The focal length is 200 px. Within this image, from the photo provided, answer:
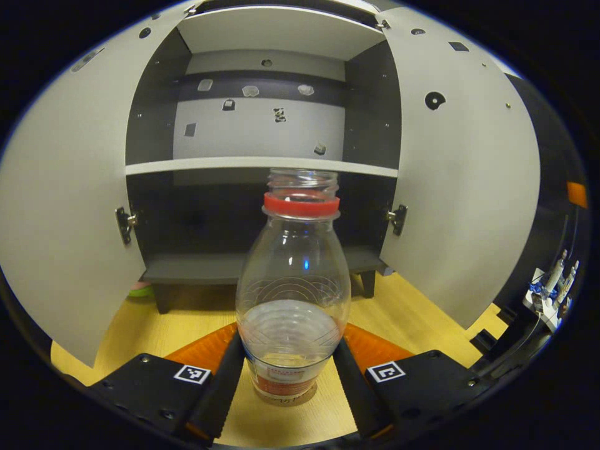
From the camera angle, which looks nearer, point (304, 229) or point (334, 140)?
point (304, 229)

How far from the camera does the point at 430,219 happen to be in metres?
0.258

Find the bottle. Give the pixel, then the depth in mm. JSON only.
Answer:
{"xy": [294, 294], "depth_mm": 81}

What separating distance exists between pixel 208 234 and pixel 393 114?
1.647 feet

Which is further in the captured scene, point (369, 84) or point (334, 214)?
point (369, 84)

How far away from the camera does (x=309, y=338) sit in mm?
84

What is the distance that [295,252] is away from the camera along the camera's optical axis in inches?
3.21

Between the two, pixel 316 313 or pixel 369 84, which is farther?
pixel 369 84

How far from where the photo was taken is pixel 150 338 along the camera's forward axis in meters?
0.227

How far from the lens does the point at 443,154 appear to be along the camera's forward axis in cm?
22.2

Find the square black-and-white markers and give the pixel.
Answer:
(192, 374)

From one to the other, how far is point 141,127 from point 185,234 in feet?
0.942

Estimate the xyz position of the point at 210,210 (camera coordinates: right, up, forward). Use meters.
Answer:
(-0.243, 0.046, 0.503)

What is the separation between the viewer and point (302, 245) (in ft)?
0.269

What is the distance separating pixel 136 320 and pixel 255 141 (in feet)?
1.897

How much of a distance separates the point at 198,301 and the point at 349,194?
46.5 cm

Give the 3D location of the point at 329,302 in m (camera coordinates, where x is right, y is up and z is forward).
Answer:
(0.014, -0.041, 0.086)

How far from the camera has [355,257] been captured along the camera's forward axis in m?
0.374

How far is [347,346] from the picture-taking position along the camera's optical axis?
0.097m
